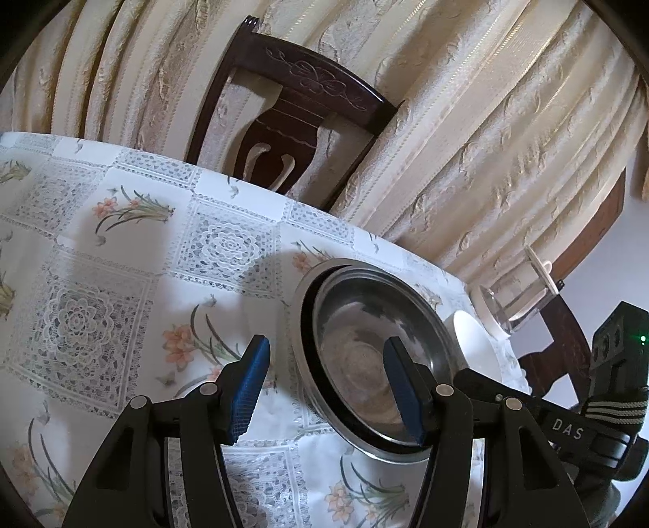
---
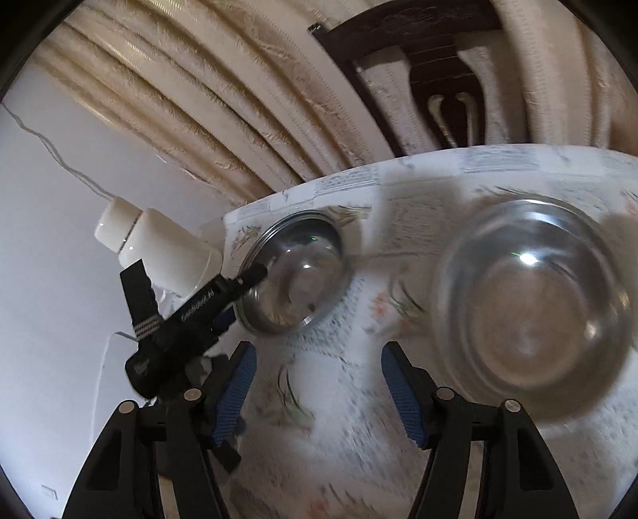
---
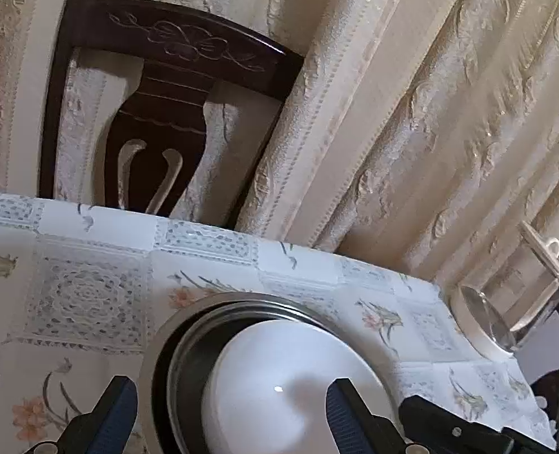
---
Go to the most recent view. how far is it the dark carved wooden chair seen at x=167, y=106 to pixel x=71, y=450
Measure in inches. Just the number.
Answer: 20
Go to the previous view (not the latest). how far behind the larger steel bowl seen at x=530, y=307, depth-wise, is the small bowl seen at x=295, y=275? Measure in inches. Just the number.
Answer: 6
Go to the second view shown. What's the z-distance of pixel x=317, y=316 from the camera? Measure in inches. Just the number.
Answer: 9
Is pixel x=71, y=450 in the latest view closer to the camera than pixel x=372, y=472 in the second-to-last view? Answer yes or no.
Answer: Yes.
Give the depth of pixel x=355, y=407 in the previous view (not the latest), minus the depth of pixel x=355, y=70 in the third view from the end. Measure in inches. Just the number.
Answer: -9
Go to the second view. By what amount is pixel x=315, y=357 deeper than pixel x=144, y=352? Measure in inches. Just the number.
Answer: 3
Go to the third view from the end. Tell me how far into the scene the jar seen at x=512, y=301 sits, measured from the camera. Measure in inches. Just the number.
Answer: 19
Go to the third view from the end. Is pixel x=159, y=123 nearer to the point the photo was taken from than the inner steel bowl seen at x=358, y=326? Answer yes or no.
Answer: No.
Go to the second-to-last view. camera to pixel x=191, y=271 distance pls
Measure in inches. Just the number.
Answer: 15
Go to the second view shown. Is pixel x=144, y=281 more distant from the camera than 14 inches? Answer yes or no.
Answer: No.
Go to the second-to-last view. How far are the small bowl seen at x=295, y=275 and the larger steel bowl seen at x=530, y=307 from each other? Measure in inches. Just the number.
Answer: 10
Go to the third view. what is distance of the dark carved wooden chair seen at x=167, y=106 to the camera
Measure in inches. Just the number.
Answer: 20
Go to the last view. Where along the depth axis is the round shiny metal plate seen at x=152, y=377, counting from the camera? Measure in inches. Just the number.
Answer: 5
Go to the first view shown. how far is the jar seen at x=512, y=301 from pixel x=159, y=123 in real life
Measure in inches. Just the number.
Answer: 37
